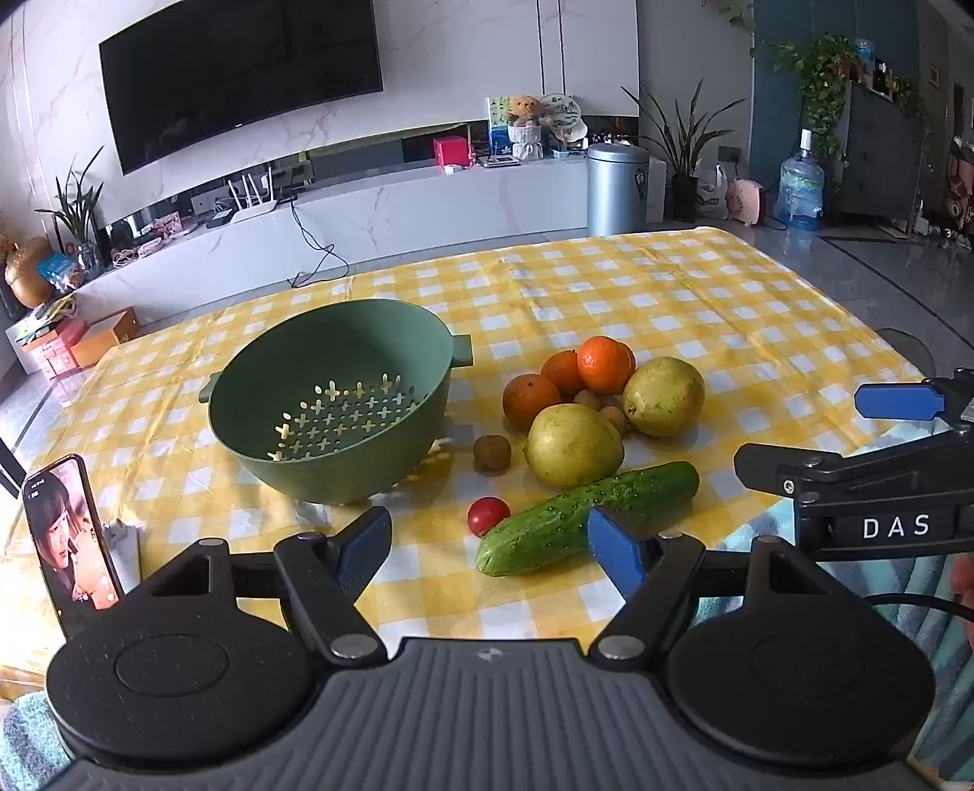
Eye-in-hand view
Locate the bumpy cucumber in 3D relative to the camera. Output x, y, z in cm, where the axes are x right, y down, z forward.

(2.5, 7.6, 25.4)

